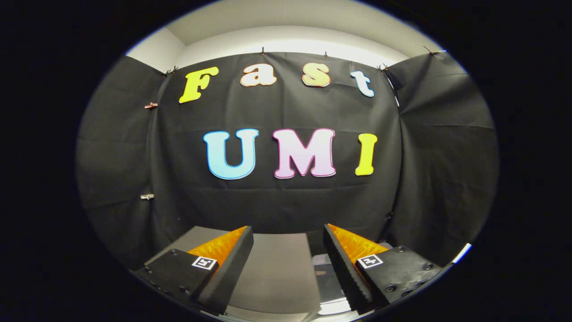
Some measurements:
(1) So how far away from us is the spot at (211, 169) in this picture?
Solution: From where the picture was taken, the spot at (211, 169) is about 56.9 centimetres away.
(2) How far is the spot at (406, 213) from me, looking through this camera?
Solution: The spot at (406, 213) sits 63.6 centimetres from the camera.
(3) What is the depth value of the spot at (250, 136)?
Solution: The z-distance from the camera to the spot at (250, 136) is 57.9 centimetres.
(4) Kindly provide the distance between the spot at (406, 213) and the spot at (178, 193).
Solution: Going straight from the spot at (406, 213) to the spot at (178, 193) covers 135.0 centimetres.
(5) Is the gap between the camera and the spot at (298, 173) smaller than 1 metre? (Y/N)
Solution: Y
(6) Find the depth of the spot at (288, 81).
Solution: From where the picture was taken, the spot at (288, 81) is about 57.9 centimetres away.
